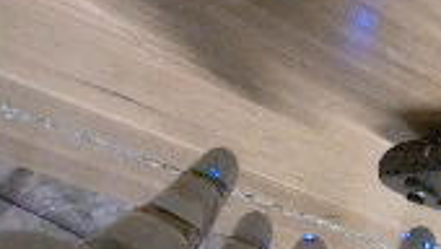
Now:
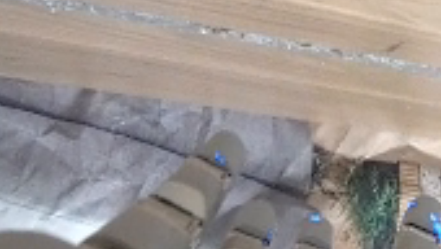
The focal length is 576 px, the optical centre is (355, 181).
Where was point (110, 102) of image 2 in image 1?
[45, 186]
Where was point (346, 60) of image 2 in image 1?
[285, 213]
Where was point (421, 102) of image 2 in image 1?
out of view
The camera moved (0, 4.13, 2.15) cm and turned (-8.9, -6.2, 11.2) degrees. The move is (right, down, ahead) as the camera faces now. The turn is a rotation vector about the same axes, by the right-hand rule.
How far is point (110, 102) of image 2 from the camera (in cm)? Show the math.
Same point in image 1: (45, 186)
Lens distortion: small, but non-square pixels can throw off triangulation
Estimated depth ≈ 59.9 cm
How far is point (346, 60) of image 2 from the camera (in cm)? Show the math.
Same point in image 1: (285, 213)
Lens distortion: small, but non-square pixels can throw off triangulation
Estimated depth ≈ 42.3 cm
